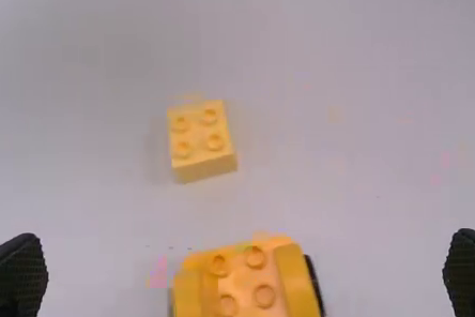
gripper aperture needed for the yellow block at [200, 141]? Roughly is fine. Tell me briefly.
Answer:
Side to side, the width of the yellow block at [200, 141] is about 3 centimeters.
Compute the depth of the yellow block at [200, 141] in camera coordinates. Roughly is fine. Tell me briefly.
Answer:
The distance between the lens and the yellow block at [200, 141] is 22 centimeters.
